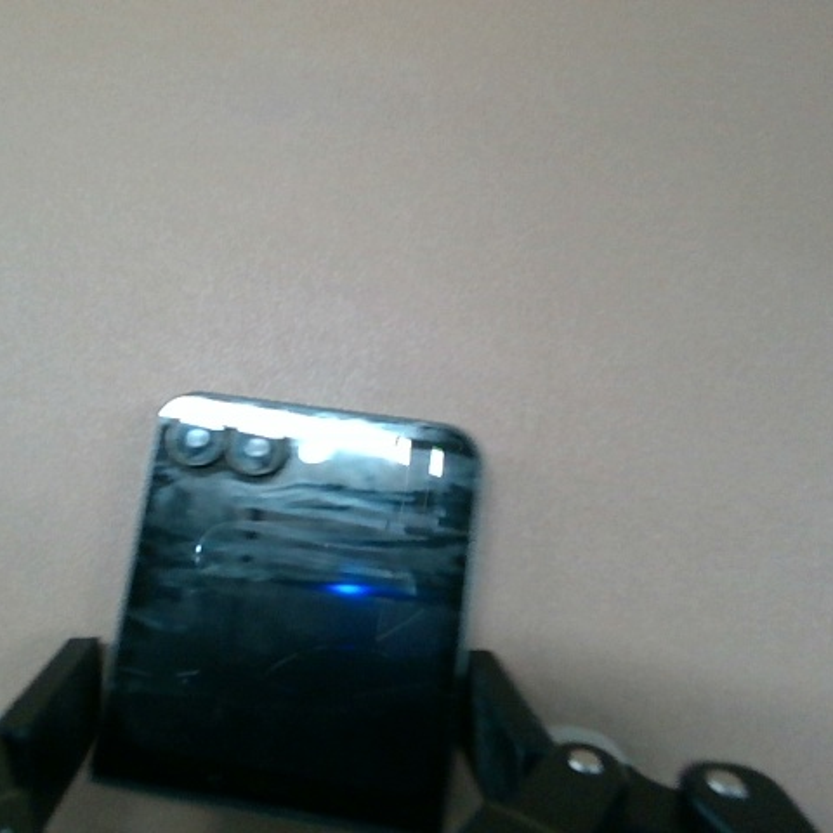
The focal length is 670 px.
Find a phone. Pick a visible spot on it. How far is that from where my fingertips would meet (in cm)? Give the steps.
Where the fingertips would meet: pixel (286, 663), depth ≈ 16.4 cm
Phone: pixel (285, 667), depth ≈ 14.0 cm
Forward = object depth − fingertip depth = 14.0 − 16.4 = -2.4 cm
Right of the fingertips ≈ 0.1 cm
Down from the fingertips ≈ -0.8 cm
Straight-line distance = √(forward² + right² + down²) = √((-2.4)² + 0.1² + (-0.8)²) = 2.5 cm
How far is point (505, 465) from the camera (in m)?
0.157
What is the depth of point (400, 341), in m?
0.165
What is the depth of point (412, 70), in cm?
17.9
